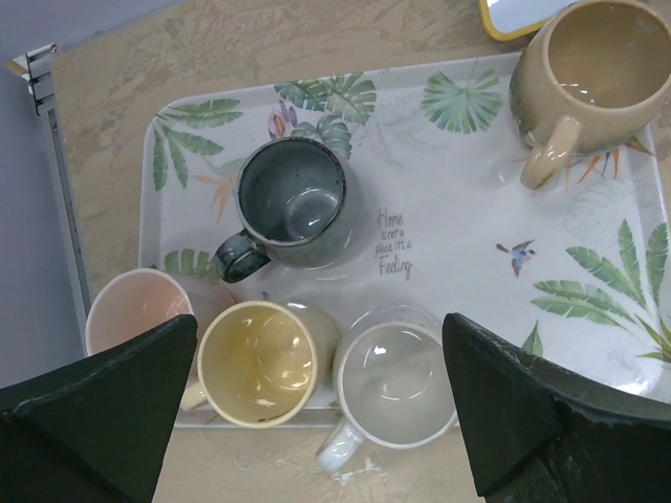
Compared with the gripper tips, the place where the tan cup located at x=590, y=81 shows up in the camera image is higher.
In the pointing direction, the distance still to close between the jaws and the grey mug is 0.20 m.
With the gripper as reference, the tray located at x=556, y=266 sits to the right.
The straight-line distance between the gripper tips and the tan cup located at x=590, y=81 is 0.33 m.
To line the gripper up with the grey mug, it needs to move 0.03 m left.
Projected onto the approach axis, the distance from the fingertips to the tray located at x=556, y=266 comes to 0.13 m.
